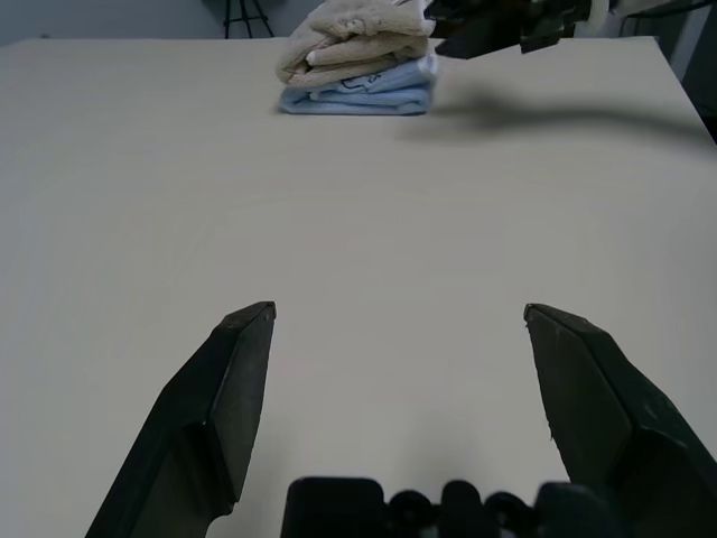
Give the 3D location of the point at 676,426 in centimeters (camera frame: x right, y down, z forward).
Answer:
(5.2, 2.5, 7.2)

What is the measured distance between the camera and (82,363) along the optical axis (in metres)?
0.241

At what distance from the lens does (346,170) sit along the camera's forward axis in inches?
15.51

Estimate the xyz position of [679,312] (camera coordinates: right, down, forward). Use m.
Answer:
(0.176, 0.020, 0.240)

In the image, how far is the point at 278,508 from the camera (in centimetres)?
17.6

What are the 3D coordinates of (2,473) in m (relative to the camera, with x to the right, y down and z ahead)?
(-0.159, 0.088, 0.196)

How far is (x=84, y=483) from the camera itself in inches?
7.42

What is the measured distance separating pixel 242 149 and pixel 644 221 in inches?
14.15

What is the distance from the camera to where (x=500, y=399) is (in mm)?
207

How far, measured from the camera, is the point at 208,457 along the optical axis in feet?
0.255

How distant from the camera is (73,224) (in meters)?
0.357

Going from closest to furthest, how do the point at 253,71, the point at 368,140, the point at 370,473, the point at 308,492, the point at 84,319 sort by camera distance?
1. the point at 308,492
2. the point at 370,473
3. the point at 84,319
4. the point at 368,140
5. the point at 253,71

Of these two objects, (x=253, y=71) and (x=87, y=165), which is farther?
(x=253, y=71)

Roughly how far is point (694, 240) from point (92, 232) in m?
0.434

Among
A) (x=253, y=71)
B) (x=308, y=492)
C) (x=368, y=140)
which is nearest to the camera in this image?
(x=308, y=492)

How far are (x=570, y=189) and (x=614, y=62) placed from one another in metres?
0.353

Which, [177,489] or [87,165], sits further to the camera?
[87,165]

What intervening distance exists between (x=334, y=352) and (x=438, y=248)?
0.109 metres

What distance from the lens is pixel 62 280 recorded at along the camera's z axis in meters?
0.300

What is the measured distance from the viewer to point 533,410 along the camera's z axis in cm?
20.1

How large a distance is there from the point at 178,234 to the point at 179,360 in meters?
0.130

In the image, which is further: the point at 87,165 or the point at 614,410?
the point at 87,165

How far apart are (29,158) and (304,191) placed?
332mm
